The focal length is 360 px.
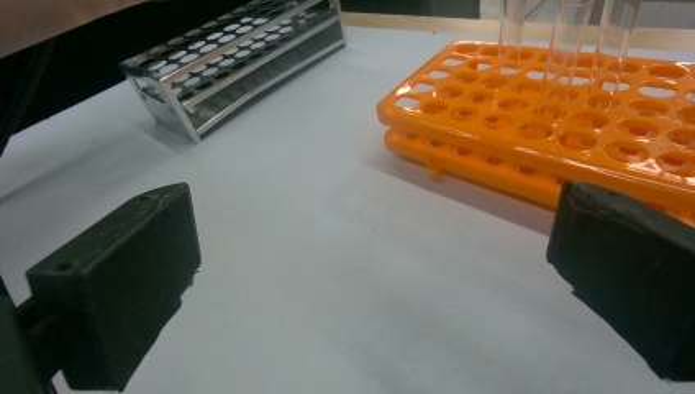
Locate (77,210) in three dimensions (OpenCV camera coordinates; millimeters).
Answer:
(-248, 13, 326)

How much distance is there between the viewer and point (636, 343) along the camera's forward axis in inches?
2.64

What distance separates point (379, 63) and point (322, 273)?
0.293 metres

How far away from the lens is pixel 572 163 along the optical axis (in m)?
0.186

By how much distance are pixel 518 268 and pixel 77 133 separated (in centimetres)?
51.5

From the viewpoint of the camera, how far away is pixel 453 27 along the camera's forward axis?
50.8 cm

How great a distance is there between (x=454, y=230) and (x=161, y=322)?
0.618ft

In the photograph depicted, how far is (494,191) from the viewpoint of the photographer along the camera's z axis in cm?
24.5

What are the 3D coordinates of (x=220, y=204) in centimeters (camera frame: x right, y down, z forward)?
(-10.4, 0.6, 29.2)

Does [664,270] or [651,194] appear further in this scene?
[651,194]

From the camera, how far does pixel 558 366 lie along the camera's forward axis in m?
0.161

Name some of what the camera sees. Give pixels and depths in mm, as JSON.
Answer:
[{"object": "metal rack", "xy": [238, 56], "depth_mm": 389}, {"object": "orange rack", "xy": [531, 105], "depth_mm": 223}]

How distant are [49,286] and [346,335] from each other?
0.515 ft

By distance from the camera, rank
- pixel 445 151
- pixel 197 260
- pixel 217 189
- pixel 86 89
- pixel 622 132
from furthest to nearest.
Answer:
pixel 86 89
pixel 217 189
pixel 445 151
pixel 622 132
pixel 197 260

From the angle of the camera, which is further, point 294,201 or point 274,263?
point 294,201

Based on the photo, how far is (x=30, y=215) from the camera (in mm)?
335

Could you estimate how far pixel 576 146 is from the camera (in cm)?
20.0

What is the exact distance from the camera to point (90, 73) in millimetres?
596
